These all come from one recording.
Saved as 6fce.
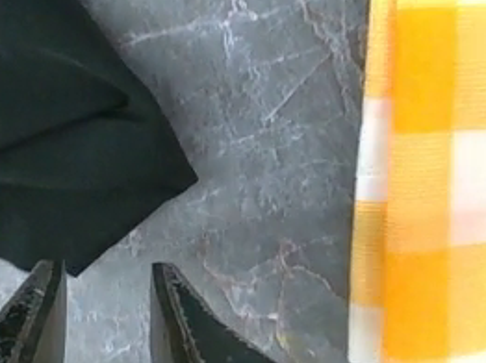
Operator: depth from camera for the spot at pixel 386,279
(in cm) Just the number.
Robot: 16.9
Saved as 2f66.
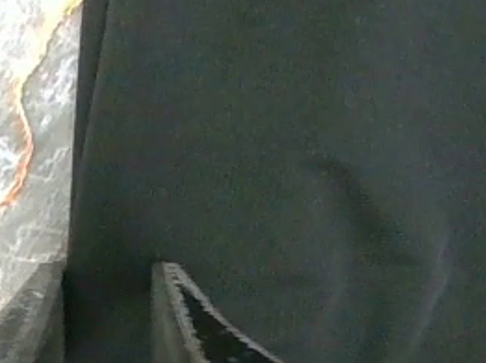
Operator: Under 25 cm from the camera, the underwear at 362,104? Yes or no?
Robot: Yes
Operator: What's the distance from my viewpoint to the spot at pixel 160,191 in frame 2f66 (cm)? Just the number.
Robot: 14.1
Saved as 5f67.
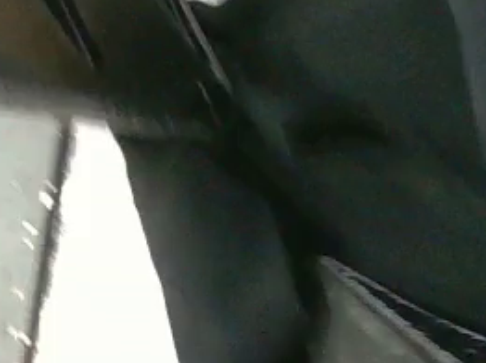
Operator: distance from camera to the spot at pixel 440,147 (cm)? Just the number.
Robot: 13.6
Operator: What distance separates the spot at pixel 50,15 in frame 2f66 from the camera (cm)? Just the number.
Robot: 13.0
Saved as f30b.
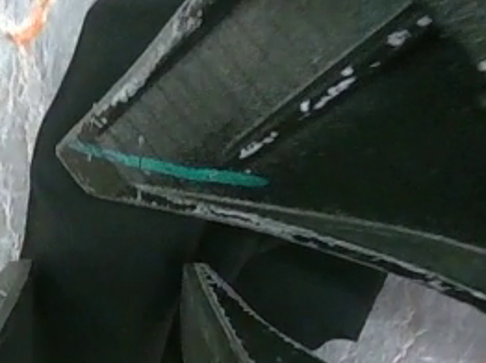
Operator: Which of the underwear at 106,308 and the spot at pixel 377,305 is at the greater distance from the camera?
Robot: spot at pixel 377,305
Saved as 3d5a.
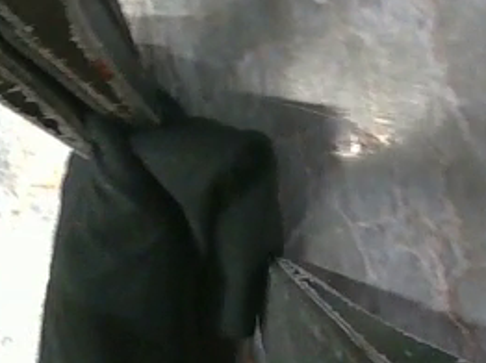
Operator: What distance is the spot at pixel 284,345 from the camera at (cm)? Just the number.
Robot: 13.6
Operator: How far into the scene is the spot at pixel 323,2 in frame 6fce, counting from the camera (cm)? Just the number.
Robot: 15.8
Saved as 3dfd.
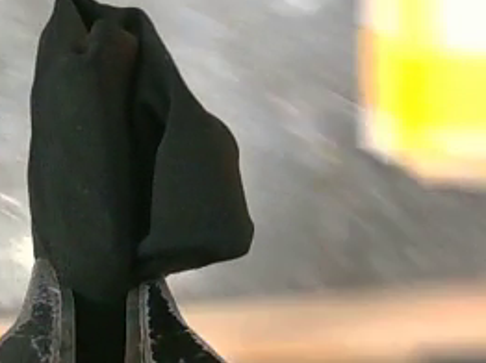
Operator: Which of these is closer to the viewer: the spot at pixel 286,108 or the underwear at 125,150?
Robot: underwear at 125,150
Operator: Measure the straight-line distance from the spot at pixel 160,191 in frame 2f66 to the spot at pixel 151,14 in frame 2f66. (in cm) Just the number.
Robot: 3.4
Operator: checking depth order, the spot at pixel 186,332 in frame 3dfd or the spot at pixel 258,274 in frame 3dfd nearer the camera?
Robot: spot at pixel 186,332 in frame 3dfd
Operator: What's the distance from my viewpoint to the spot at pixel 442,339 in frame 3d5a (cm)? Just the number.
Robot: 13.9
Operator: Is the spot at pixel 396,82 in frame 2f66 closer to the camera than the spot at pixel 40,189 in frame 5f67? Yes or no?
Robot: Yes
